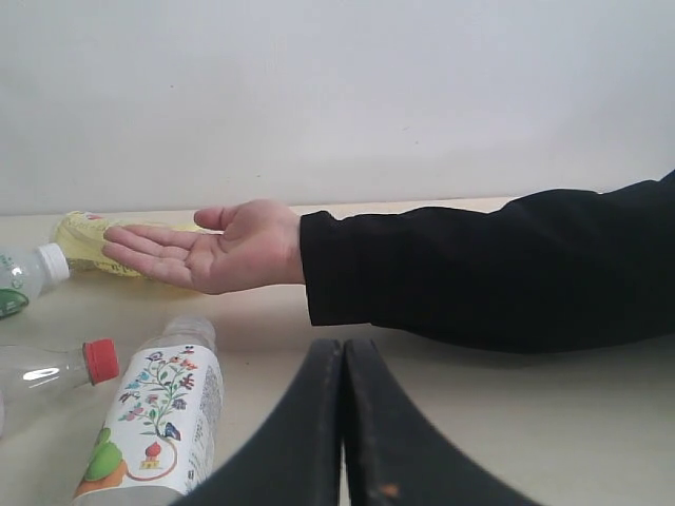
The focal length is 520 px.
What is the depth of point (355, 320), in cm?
37.6
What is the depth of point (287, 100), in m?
0.651
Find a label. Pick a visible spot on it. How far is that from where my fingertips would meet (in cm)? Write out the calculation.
Where the fingertips would meet: at (342, 378), depth ≈ 12.0 cm
Label: at (155, 442), depth ≈ 27.5 cm
Forward = object depth - fingertip depth = 27.5 - 12.0 = 15.5 cm
Right of the fingertips ≈ -9.6 cm
Down from the fingertips ≈ 7.7 cm
Total distance = √(forward² + right² + down²) = √(15.5² + (-9.6)² + 7.7²) = 19.8 cm
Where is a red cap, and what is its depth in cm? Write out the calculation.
Location: (99, 352)
Edges: (97, 341), (106, 380)
Apparent size = √((106 - 97)² + (380 - 341)²) = 40 px
Actual size ≈ 3.0 cm
Distance = focal length · actual size / apparent size = 520 · 3.0 / 40 = 39.0 cm
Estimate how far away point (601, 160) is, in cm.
67.8
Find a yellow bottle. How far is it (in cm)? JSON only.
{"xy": [78, 232], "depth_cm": 54.2}
